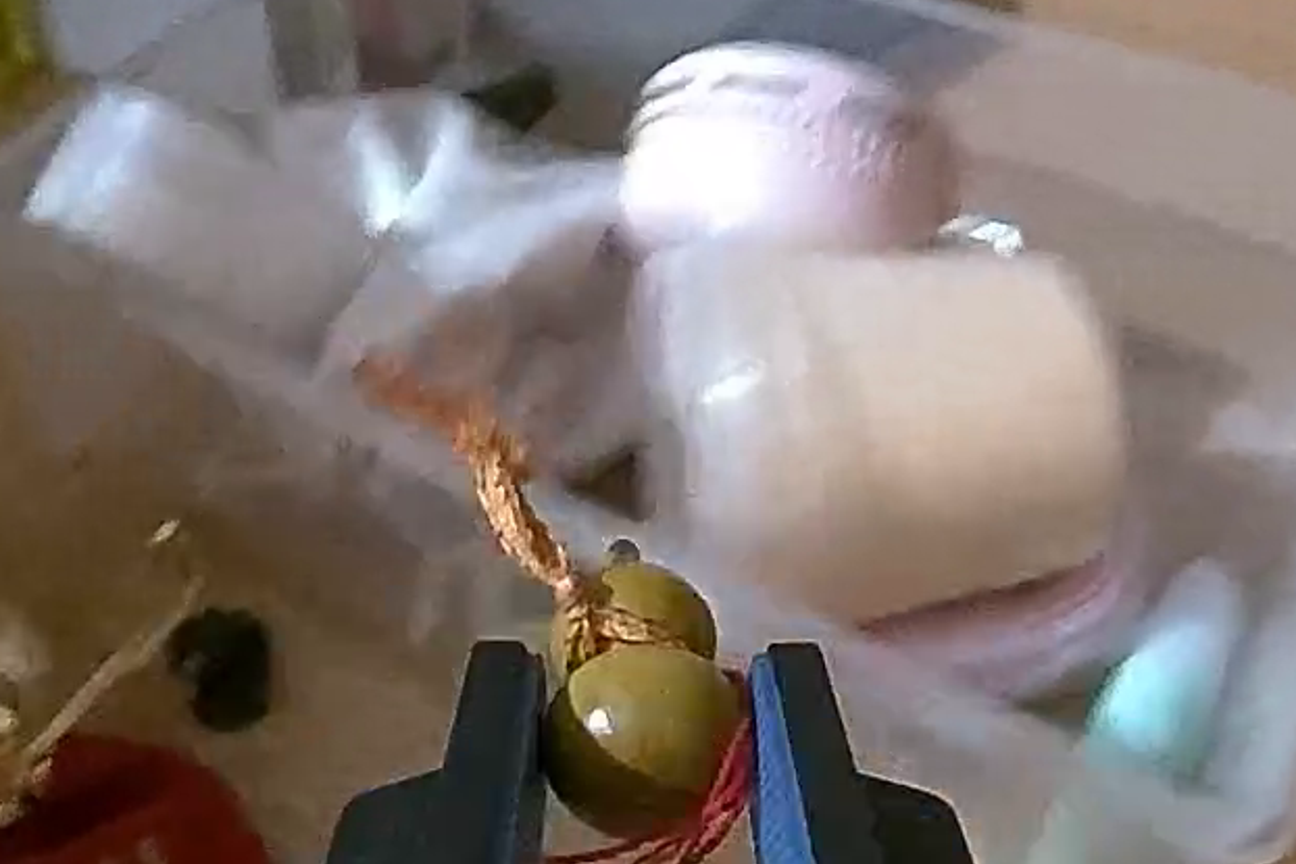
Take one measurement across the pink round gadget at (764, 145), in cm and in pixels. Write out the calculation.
True size ≈ 5.8 cm
Edges: (627, 147), (950, 144)
Apparent size = √((950 - 627)² + (147 - 144)²) = 323 px
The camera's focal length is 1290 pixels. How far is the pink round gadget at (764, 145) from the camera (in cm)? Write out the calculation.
Depth = focal length · true size / apparent size = 1290 · 5.8 / 323 = 23.2 cm
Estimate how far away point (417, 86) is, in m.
0.341
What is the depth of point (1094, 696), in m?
0.211
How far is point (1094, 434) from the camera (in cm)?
18.2
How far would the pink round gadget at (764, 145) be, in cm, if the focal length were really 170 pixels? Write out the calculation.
Depth = focal length · true size / apparent size = 170 · 5.8 / 323 = 3.1 cm
